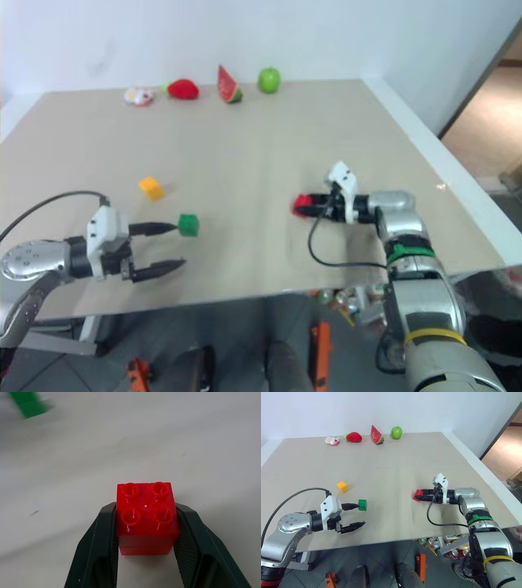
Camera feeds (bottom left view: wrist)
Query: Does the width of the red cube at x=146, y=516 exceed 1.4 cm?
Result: Yes
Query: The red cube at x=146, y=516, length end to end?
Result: 4.1 cm
